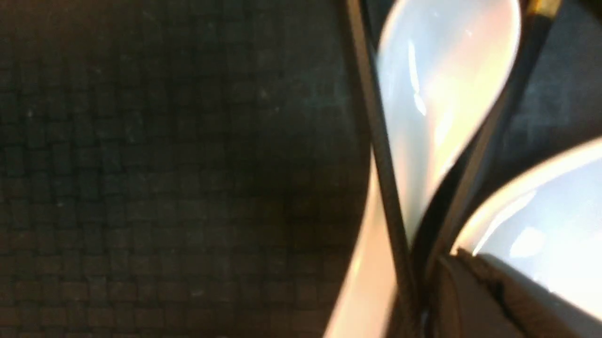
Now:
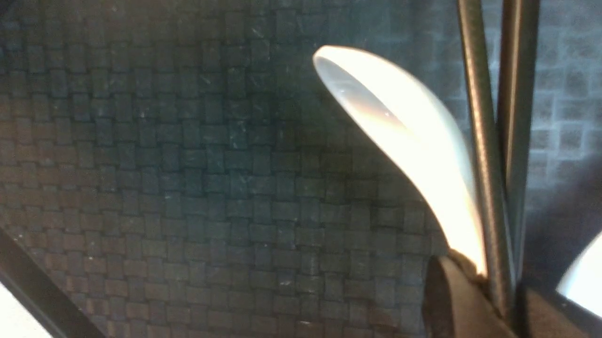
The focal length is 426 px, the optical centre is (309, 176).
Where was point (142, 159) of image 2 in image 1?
[31, 163]
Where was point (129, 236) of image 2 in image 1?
[20, 253]
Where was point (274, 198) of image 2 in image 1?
[178, 195]
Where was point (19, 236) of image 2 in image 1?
out of view
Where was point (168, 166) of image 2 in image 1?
[59, 169]
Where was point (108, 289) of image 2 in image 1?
[1, 317]
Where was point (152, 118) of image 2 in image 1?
[40, 117]
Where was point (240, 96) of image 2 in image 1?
[134, 84]
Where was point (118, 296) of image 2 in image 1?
[12, 324]
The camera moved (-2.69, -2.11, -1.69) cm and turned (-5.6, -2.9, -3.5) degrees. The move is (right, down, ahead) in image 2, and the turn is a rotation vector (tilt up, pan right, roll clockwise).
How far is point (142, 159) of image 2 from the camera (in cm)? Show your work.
Same point in image 1: (31, 163)
Lens distortion: small
Corrected for the turn = (31, 163) rotated by (5.6, 2.9, 3.5) degrees = (61, 106)
Shift in x = 61 - 142 = -81 px
Pixels from centre = 61 - 309 = -248 px
Depth = (focal length * move right - pixels from centre * move ahead) / shift = (426 * (-2.69) - (-248) * (-1.69)) / (-81) = (-1145.94 - 419.12) / (-81) = -1565.06 / (-81) = 19.3 cm
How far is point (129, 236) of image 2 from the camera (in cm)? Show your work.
Same point in image 1: (20, 253)
Lens distortion: small
Corrected for the turn = (20, 253) rotated by (5.6, 2.9, 3.5) degrees = (51, 193)
Shift in x = 51 - 129 = -78 px
Pixels from centre = 51 - 309 = -258 px
Depth = (focal length * move right - pixels from centre * move ahead) / shift = (426 * (-2.69) - (-258) * (-1.69)) / (-78) = (-1145.94 - 436.02) / (-78) = -1581.96 / (-78) = 20.3 cm
